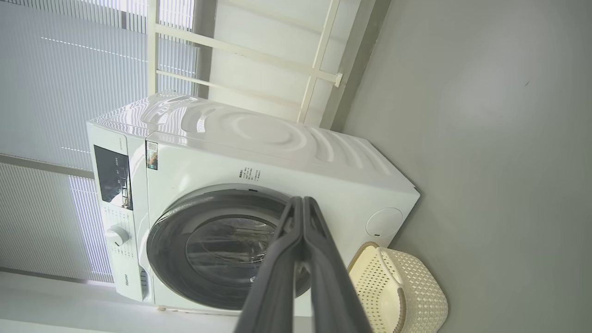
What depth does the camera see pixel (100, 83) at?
122.7 cm
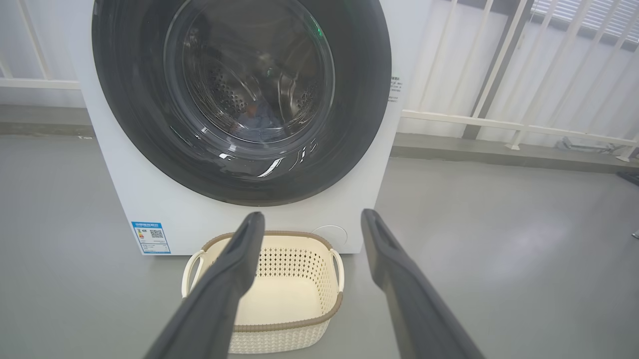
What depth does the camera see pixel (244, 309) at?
50.7 cm
